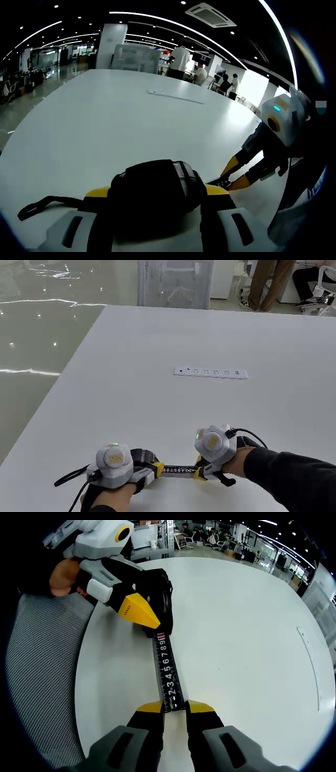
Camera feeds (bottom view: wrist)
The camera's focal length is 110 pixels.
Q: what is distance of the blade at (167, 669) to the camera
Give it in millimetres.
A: Approx. 123 millimetres
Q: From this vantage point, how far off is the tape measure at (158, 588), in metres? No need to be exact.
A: Approx. 0.12 metres
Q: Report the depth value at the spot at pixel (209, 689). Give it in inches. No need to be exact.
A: Approx. 5 inches
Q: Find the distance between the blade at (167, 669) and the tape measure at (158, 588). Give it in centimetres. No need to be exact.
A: Approx. 10 centimetres
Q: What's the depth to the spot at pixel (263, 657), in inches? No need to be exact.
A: Approx. 6 inches
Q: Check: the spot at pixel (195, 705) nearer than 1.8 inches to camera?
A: No
